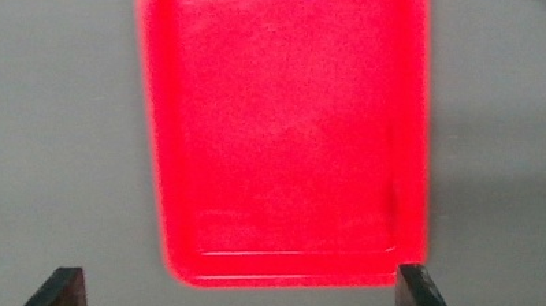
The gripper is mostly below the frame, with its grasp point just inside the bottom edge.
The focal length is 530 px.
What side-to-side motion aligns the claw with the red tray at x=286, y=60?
Right 0.8 in.
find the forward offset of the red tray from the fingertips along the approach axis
14.5 in.
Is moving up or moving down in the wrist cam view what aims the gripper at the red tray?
Up.
